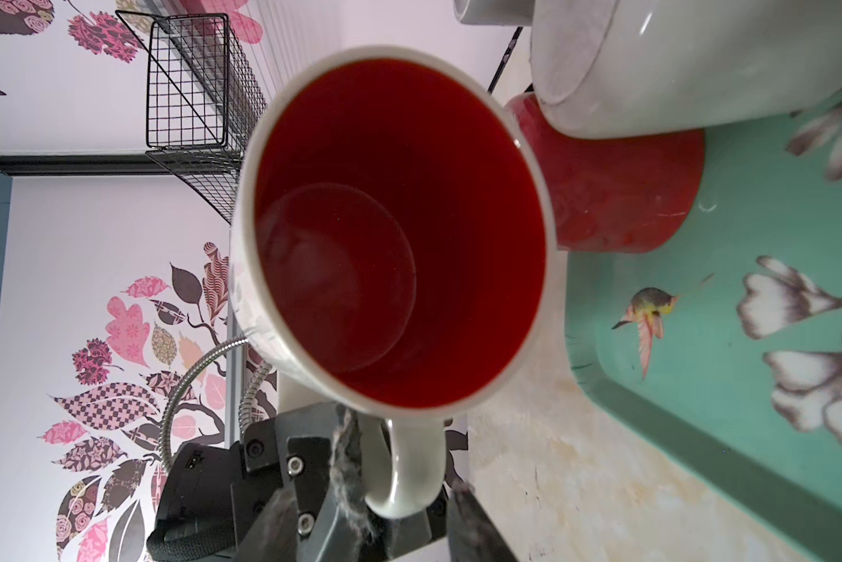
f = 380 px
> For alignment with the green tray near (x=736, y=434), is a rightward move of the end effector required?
yep
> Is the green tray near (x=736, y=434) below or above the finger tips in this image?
above
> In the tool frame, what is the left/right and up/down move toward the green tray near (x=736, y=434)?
right 168 mm and down 46 mm
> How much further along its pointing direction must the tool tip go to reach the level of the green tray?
69 mm
